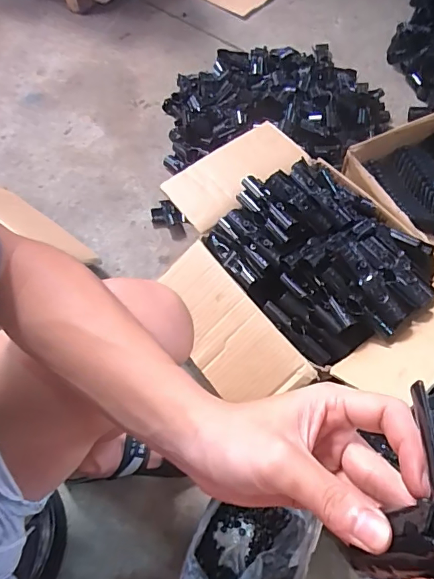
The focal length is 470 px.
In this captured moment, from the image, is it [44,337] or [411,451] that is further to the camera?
[44,337]

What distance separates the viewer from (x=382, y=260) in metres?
0.69

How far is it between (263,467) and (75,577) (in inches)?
24.48

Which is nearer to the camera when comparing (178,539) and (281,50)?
(178,539)

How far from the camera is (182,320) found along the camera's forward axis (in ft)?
1.49

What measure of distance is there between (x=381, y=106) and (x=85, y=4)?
85.3cm

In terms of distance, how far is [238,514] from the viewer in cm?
72.9

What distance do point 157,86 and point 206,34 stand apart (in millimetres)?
242

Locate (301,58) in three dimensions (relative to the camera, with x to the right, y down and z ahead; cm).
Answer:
(21.2, -58.0, 112.7)

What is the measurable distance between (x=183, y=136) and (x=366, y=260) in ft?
1.85

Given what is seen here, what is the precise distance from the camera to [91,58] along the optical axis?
1.24m

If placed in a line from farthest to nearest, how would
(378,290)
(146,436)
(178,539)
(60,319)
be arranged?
(178,539) → (378,290) → (60,319) → (146,436)

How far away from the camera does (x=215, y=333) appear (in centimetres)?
75.2

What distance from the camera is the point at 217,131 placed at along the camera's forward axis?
101.9cm

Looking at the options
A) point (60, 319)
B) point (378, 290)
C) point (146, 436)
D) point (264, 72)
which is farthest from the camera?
point (264, 72)

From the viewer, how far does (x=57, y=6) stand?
4.285ft

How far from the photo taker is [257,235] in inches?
29.92

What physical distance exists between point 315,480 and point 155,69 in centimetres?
118.4

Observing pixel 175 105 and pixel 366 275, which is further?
pixel 175 105

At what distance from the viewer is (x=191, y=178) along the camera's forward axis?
0.86m

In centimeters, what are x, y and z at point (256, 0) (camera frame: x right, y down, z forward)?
(11.6, -84.4, 131.1)

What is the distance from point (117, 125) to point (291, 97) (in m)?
0.41

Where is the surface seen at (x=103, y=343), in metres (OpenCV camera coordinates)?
(-0.079, 0.037, 0.333)
